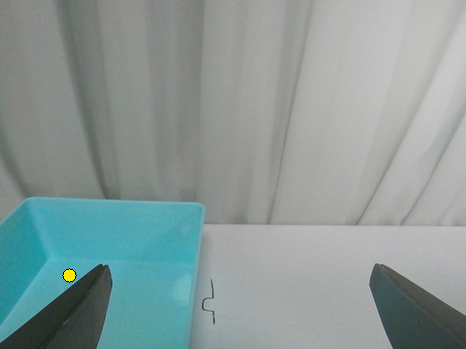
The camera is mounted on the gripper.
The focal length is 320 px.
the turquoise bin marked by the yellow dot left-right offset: 19.9 cm left
